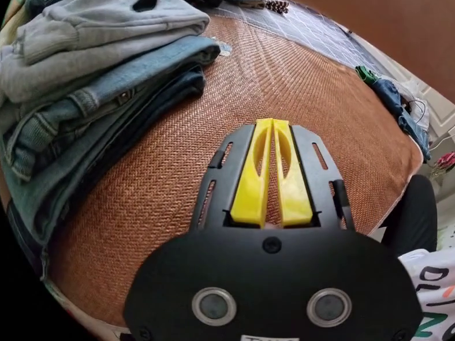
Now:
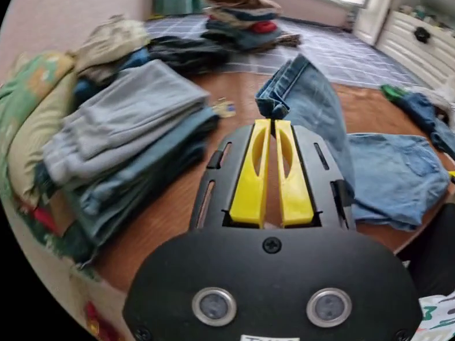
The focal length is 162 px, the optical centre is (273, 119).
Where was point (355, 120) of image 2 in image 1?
[338, 87]
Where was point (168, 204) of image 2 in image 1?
[152, 153]
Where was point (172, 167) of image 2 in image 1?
[160, 97]
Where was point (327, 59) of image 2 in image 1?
[308, 32]
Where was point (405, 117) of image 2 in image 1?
[377, 98]
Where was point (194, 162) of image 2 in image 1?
[185, 98]
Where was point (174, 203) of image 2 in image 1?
[160, 152]
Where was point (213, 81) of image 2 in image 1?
hidden
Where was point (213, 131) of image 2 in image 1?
[207, 67]
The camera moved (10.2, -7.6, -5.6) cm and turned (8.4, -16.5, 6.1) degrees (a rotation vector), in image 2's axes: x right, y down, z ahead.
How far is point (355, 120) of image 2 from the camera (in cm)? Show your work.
Match in image 1: (338, 87)
Lens distortion: too large to triangulate
Estimated depth: about 56.6 cm
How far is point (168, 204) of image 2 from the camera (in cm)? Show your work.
Match in image 1: (152, 153)
Lens distortion: too large to triangulate
Estimated depth: about 22.6 cm
